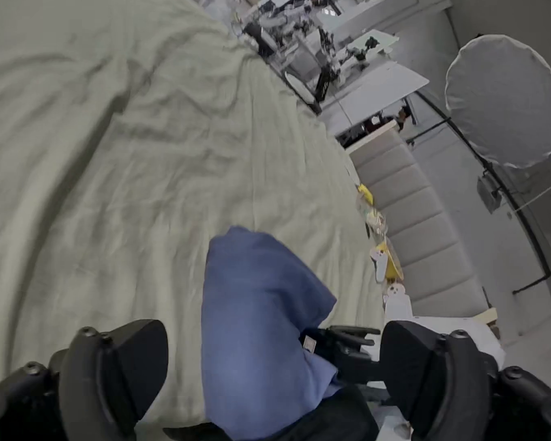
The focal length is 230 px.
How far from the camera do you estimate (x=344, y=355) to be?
213mm

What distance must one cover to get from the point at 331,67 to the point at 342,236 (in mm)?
2736

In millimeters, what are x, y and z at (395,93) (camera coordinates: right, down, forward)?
(1568, -1651, 2464)

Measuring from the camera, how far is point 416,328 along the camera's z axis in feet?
0.25

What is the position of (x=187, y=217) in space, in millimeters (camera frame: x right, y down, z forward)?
(-86, -3, 217)

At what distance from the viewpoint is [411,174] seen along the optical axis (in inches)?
40.80

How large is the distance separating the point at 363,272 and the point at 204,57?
670 millimetres

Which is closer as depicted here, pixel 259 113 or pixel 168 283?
pixel 168 283

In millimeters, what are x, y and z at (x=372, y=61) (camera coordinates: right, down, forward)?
(1756, -2864, 3292)

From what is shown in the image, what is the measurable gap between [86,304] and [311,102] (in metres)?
3.08

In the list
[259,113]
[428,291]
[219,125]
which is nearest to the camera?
[219,125]

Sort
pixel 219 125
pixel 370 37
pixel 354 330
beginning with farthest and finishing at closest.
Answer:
pixel 370 37
pixel 219 125
pixel 354 330

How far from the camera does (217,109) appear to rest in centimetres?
35.7

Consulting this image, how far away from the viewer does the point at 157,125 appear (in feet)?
0.76

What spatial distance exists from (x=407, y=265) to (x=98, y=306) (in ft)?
3.49

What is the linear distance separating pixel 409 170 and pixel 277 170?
93.8 cm

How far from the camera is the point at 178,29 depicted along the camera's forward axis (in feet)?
1.25

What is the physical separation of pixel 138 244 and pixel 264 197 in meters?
0.22

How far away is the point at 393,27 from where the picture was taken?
409.4cm

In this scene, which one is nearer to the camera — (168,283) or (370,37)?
(168,283)

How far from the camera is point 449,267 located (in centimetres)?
77.5

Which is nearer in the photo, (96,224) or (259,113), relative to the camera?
(96,224)

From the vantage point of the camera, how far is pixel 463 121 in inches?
42.27
